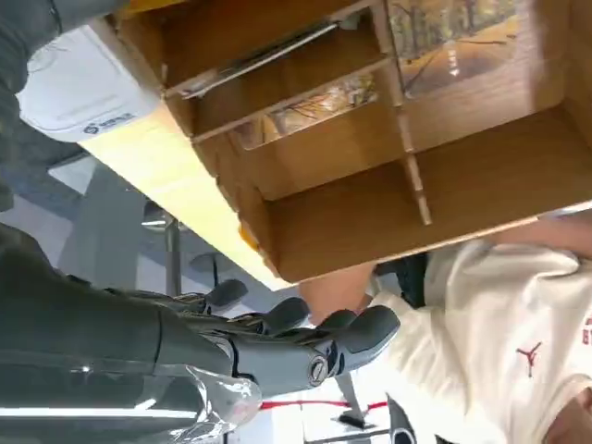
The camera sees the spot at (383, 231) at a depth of 10.1 in.
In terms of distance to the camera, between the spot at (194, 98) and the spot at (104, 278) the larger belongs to the spot at (104, 278).
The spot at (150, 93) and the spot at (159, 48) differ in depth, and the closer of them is the spot at (159, 48).
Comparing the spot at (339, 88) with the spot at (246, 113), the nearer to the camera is the spot at (246, 113).
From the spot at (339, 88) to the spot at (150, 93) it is 4.7 in.
